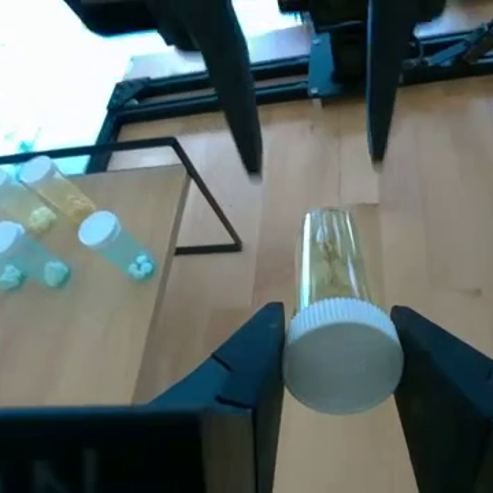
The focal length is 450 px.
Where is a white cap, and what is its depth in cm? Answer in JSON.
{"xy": [344, 354], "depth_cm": 9.3}
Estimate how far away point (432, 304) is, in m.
0.441
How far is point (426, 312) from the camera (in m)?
0.438
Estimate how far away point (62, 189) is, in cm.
36.1
